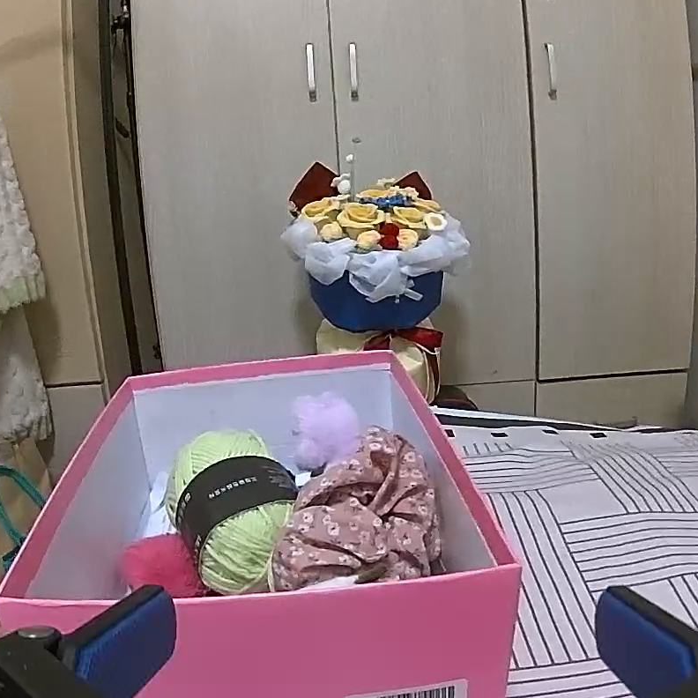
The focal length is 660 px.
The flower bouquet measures 25.5 cm across.
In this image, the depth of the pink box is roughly 23.8 cm.
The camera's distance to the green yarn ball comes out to 34.5 cm.
